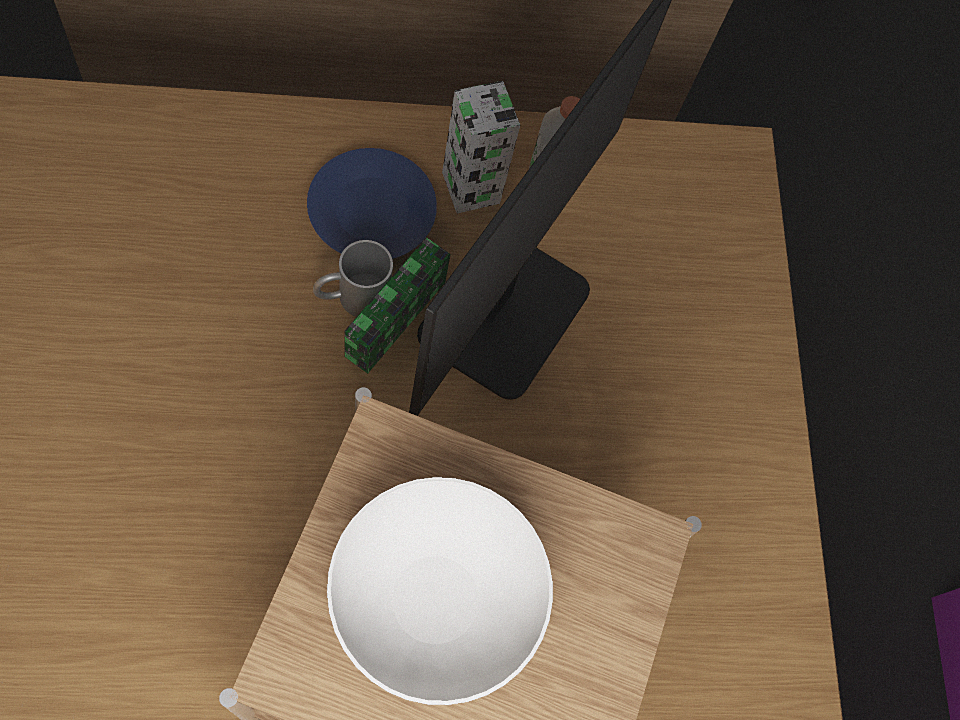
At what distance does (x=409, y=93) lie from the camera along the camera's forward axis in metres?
2.180

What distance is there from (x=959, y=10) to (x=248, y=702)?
2479 millimetres

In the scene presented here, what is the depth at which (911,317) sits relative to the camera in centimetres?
230.8

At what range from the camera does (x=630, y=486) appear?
143.8 centimetres

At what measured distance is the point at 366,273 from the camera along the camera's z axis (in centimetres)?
150.6

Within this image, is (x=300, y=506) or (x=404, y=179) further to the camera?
(x=404, y=179)

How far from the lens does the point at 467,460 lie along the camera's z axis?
1.021 m

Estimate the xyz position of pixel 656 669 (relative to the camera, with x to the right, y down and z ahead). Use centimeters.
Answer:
(22.0, 38.5, 135.3)

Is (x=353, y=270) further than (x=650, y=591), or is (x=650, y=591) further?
(x=353, y=270)

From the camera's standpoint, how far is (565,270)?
1537 millimetres

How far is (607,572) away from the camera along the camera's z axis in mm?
996

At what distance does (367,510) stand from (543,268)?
26.95 inches

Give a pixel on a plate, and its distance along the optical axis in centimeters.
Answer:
(372, 201), 154.9 centimeters

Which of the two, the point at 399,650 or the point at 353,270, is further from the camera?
the point at 353,270

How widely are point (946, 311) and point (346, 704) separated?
1.828 meters

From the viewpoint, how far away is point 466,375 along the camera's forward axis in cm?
146.8

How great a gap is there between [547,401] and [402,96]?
961 millimetres

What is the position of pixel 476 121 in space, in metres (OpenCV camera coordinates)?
(-0.004, -0.304, 1.386)
